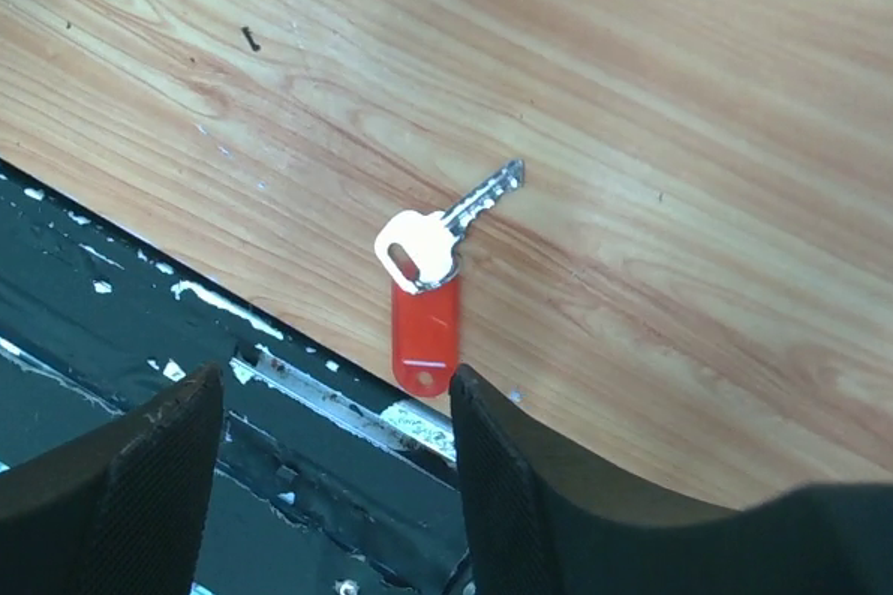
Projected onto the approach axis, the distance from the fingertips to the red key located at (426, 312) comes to 5 centimetres.
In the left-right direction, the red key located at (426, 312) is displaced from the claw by 3 centimetres to the right.
